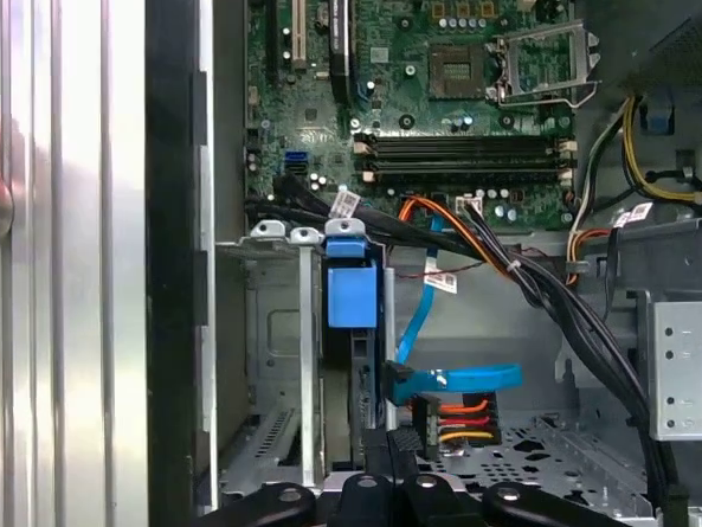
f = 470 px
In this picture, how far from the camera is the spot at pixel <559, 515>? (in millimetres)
about 101 mm
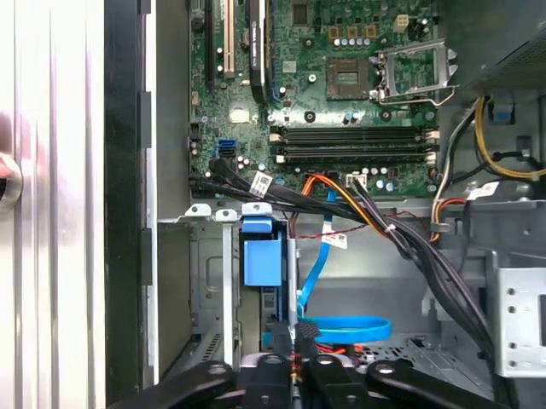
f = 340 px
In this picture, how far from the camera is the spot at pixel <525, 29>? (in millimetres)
about 221 mm
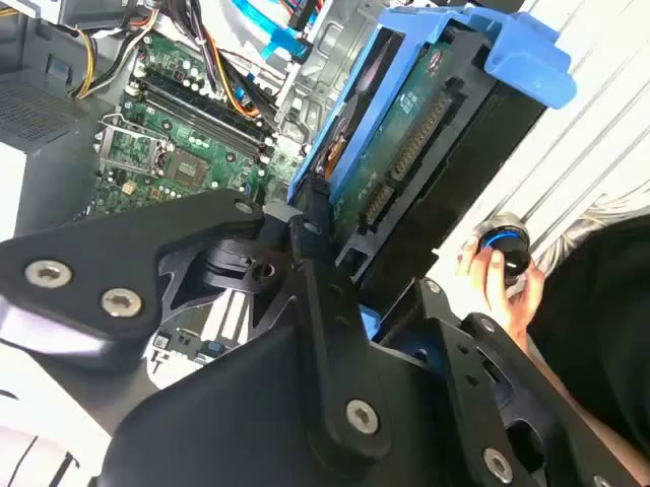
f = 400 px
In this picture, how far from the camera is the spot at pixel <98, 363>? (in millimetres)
about 61 mm
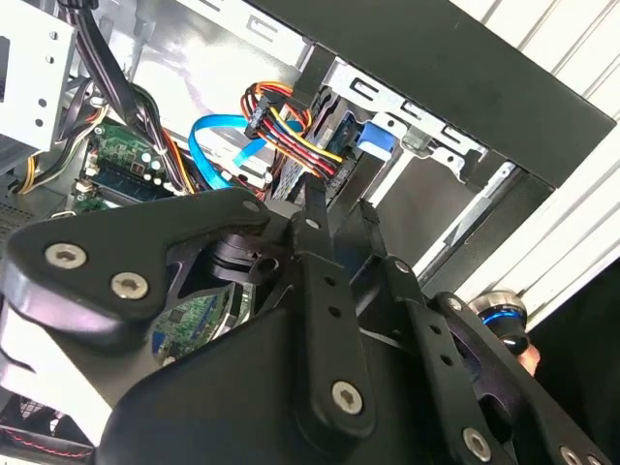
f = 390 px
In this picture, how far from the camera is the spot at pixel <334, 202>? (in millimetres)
about 206 mm
